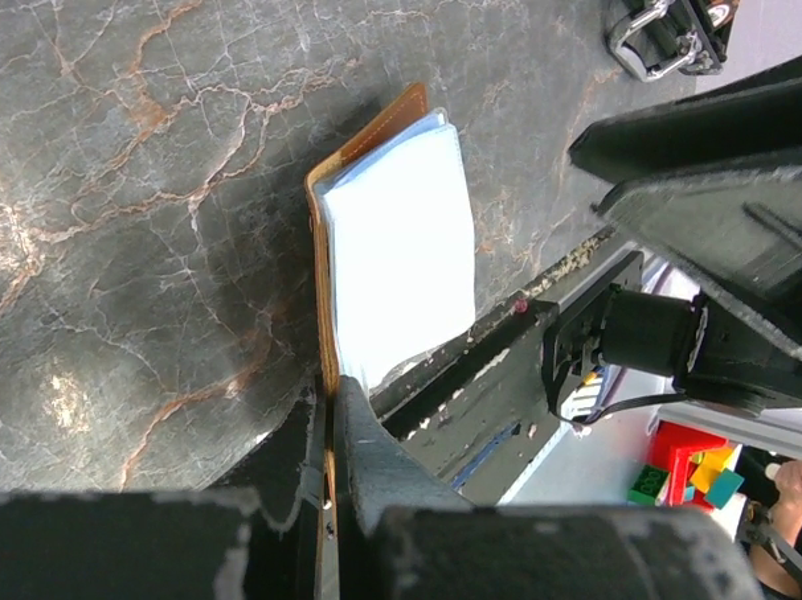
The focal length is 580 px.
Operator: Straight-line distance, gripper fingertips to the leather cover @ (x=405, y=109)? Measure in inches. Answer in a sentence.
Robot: The distance from the fingertips to the leather cover @ (x=405, y=109) is 4.9in.
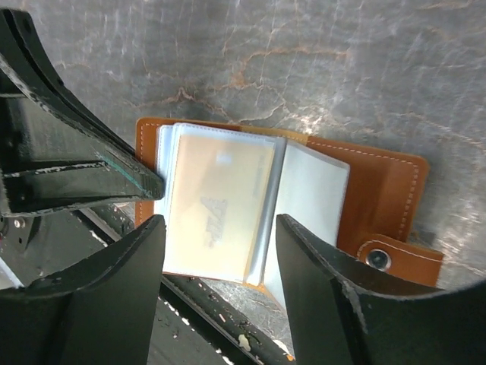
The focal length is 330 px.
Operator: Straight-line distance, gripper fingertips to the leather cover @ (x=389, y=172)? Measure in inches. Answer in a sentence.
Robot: The distance from the fingertips to the leather cover @ (x=389, y=172) is 3.3in.
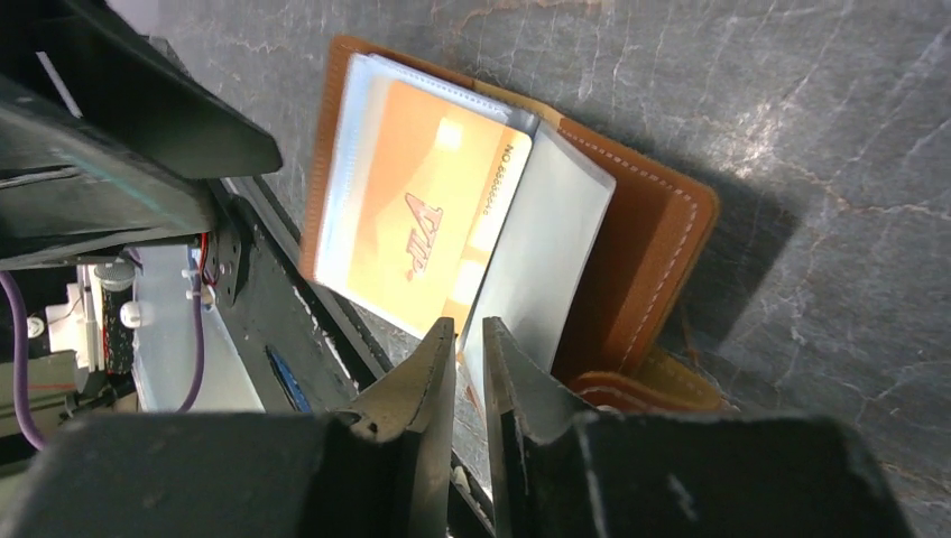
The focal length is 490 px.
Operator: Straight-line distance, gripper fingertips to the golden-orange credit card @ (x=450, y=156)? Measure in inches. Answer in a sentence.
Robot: The distance from the fingertips to the golden-orange credit card @ (x=450, y=156) is 2.3in.
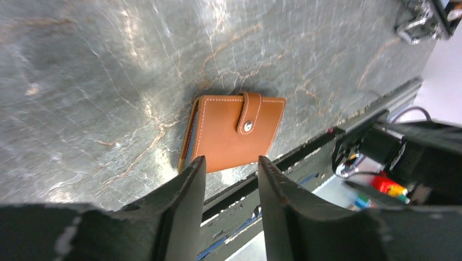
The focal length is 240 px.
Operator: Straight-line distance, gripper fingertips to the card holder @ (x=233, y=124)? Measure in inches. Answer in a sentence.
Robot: The distance from the fingertips to the card holder @ (x=233, y=124) is 2.4in.
